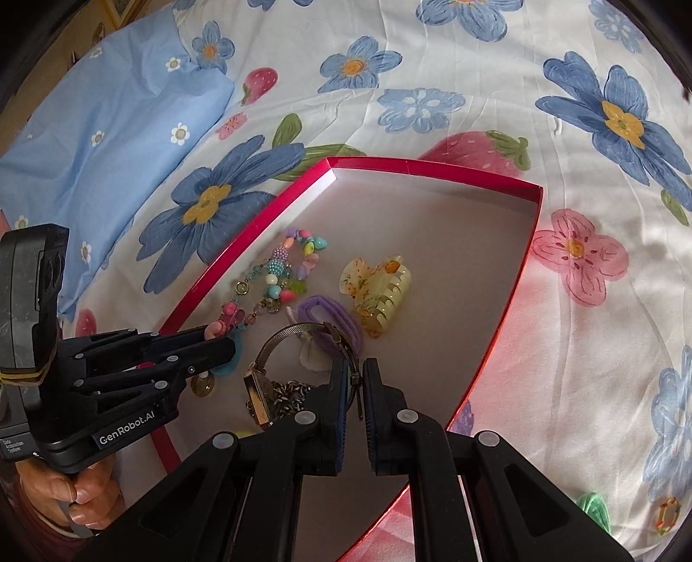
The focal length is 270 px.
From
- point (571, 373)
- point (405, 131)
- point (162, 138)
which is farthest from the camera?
point (162, 138)

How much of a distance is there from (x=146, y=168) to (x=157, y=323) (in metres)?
0.40

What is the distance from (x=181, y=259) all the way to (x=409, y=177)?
0.26 meters

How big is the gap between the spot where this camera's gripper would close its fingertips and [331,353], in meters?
0.02

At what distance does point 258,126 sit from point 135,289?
0.33m

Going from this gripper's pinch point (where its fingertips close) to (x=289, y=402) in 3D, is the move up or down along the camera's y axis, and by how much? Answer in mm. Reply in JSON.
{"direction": "down", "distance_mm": 21}

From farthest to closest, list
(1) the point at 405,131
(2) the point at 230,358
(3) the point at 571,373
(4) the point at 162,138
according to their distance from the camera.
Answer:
(4) the point at 162,138
(1) the point at 405,131
(2) the point at 230,358
(3) the point at 571,373

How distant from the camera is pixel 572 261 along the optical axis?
0.432 feet

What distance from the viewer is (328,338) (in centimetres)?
14.5

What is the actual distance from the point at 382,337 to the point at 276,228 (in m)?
0.15

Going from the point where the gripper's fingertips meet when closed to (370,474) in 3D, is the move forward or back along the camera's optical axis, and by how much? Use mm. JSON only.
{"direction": "back", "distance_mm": 24}

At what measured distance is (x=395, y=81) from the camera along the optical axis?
0.962 ft

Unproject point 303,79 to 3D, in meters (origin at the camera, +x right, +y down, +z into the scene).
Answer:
(-0.086, -0.396, 0.361)

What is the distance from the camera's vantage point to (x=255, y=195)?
27.2 centimetres

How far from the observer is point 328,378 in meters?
0.14

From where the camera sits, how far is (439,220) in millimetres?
182

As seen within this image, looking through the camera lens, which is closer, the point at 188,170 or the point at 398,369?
the point at 398,369

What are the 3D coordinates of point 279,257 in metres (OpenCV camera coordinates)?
(-0.055, -0.029, 0.199)

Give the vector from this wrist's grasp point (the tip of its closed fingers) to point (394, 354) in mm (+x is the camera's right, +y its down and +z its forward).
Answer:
(22, -5, 11)

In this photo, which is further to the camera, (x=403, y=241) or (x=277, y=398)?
(x=403, y=241)

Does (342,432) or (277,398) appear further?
(277,398)

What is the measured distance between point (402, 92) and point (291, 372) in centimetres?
35.2

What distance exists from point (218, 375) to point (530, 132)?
0.37 meters

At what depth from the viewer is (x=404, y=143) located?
261mm

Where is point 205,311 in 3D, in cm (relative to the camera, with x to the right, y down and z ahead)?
(-12.7, 1.4, 20.8)

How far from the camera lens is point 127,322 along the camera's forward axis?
0.23 m

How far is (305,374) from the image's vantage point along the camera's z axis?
5.92 inches
